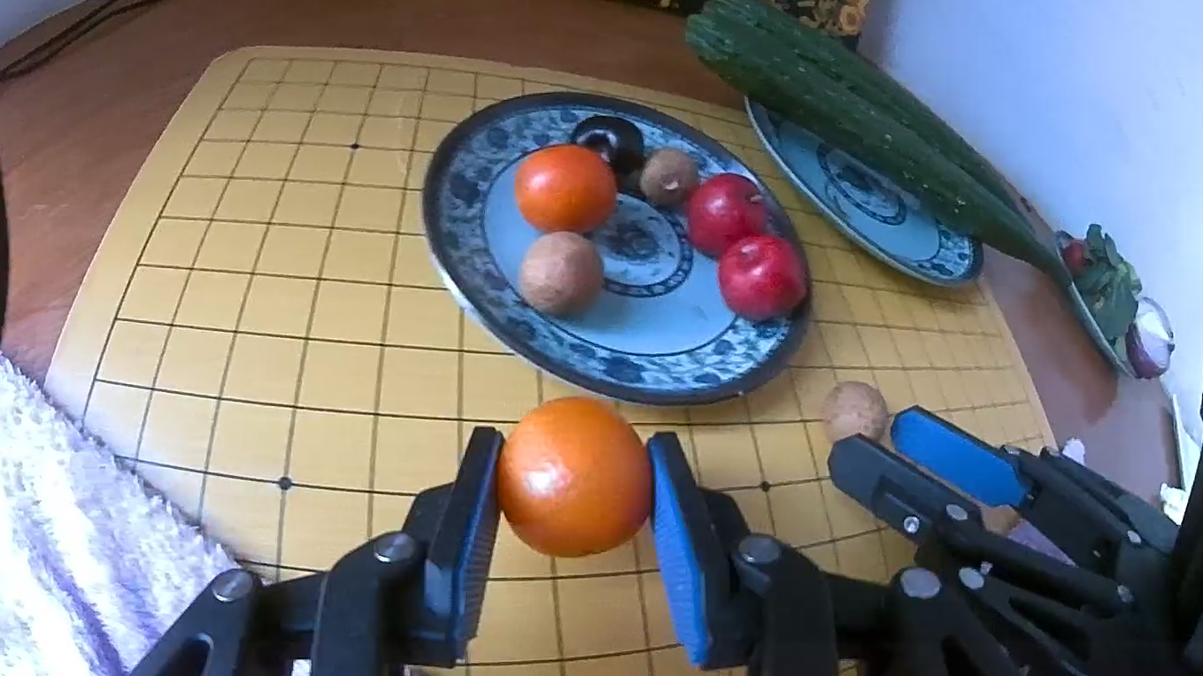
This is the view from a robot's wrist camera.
(1) Does the small brown fruit near [559, 273] fail to be nearer the camera than the orange near [574, 469]?
Solution: yes
(2) If only the right half of the picture were kept, would the part of the yellow grid board near [265, 341] be cropped out?
Solution: yes
